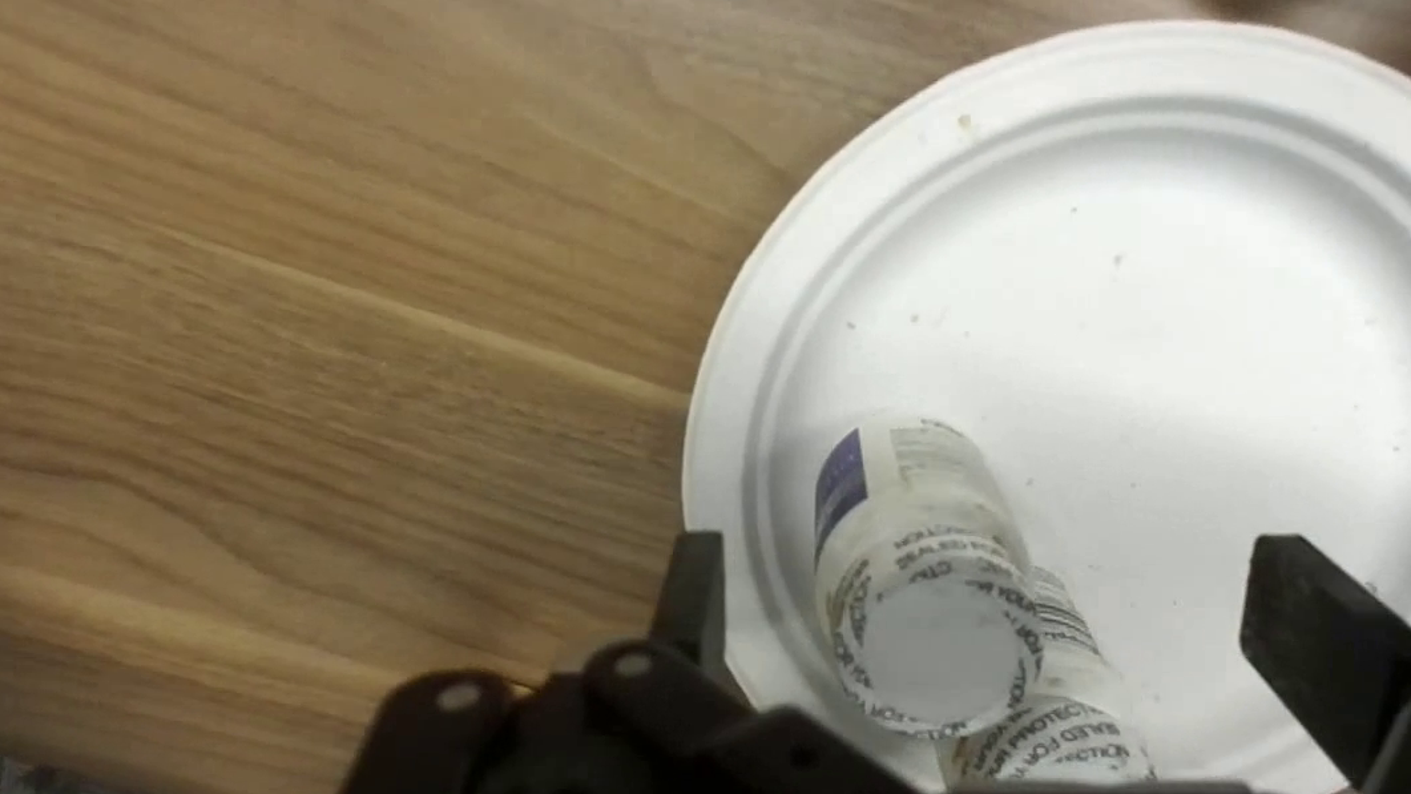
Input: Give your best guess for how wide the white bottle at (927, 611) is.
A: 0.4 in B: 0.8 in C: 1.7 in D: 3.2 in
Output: C
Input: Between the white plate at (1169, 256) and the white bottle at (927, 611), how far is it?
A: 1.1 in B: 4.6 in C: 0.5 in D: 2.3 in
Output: B
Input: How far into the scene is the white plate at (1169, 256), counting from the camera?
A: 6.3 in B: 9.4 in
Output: B
